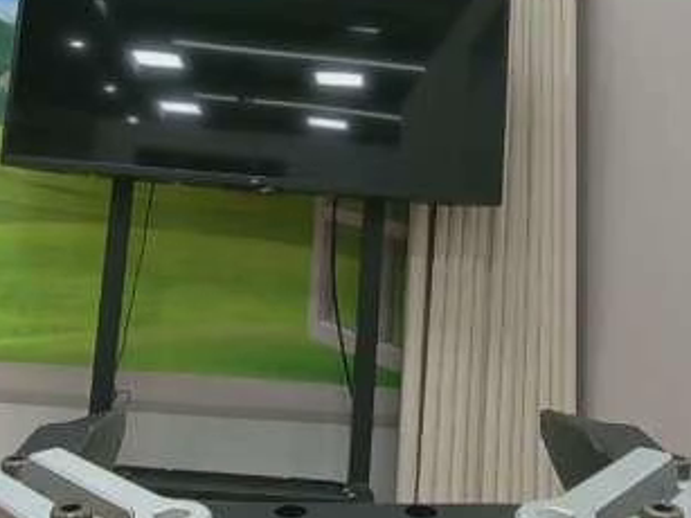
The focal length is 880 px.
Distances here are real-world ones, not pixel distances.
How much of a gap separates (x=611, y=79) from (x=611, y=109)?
63 mm

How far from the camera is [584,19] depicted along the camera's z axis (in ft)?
6.520

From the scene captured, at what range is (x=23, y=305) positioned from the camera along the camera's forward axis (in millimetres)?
1814

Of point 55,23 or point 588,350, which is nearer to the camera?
point 55,23

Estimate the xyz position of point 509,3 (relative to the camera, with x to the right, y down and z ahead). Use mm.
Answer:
(326, -510, 1761)

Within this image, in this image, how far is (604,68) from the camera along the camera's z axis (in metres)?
1.875

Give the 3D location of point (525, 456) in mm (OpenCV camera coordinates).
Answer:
(358, 394, 1803)

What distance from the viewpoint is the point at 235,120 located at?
5.473 ft

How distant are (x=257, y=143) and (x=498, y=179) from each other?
1.544 feet

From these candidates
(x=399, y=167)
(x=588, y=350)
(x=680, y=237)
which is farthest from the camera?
(x=588, y=350)

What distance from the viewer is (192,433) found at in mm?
1847

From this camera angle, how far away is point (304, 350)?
6.235 ft

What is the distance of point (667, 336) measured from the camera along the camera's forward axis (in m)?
1.583

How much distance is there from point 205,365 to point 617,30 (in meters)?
1.105

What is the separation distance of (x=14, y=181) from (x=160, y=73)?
17.16 inches

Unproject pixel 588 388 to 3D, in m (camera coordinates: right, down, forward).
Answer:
(0.495, 0.264, 1.847)

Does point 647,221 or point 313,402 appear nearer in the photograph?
point 647,221

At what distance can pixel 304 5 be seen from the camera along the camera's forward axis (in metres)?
1.705

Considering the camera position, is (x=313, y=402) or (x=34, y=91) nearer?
(x=34, y=91)

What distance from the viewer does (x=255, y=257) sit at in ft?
6.238

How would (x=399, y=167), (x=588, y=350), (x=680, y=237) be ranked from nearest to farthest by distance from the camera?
(x=680, y=237), (x=399, y=167), (x=588, y=350)

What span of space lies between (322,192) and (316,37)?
12.03 inches

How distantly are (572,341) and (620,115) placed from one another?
0.467 metres
